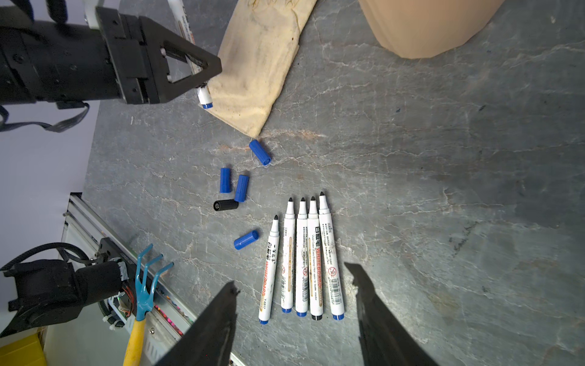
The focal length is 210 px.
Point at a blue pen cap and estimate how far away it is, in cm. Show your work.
Location: (242, 181)
Edge pixels: (239, 201), (244, 175)
Size in the image = sqrt((244 - 239)^2 + (201 - 175)^2) = 26 px
True size: about 3.4 cm
Distance = focal length * true size / size in the image = 210 * 3.4 / 26 = 27.5 cm
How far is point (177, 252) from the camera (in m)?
0.347
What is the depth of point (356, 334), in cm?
8.1
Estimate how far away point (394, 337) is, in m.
0.062
